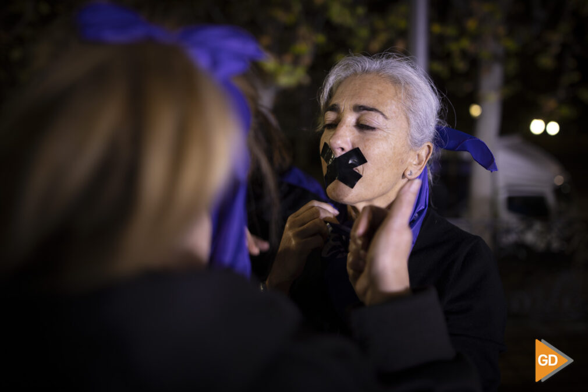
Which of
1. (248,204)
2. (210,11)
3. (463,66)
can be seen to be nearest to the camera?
(248,204)

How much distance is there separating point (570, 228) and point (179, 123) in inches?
323

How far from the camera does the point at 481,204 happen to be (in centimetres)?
873

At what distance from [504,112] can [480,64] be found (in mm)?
11564

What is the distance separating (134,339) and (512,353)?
5521 mm

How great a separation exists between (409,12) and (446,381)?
334 cm

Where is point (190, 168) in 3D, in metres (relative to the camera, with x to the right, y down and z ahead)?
(-0.19, -0.05, 0.79)

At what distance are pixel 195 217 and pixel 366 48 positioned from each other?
9.47 metres

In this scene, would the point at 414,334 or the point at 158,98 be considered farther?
the point at 414,334

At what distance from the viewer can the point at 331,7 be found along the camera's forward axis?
27.1ft

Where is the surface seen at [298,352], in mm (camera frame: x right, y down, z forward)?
(9, 298, 833)

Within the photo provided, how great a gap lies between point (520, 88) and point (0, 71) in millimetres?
12862

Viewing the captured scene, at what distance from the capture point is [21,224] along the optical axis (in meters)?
0.74

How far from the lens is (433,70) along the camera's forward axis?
957 centimetres

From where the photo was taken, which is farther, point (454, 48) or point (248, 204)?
point (454, 48)

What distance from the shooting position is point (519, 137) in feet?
35.6

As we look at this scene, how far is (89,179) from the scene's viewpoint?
29.4 inches

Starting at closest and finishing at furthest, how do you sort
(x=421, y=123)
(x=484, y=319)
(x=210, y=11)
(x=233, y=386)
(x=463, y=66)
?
1. (x=233, y=386)
2. (x=484, y=319)
3. (x=421, y=123)
4. (x=210, y=11)
5. (x=463, y=66)

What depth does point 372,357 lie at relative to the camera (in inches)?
42.7

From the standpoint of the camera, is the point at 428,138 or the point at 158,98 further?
the point at 428,138

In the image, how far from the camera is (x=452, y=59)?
998 cm

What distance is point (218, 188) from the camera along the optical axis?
2.77 ft

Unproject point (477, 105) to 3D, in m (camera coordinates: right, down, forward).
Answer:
(4.10, -2.04, 9.77)
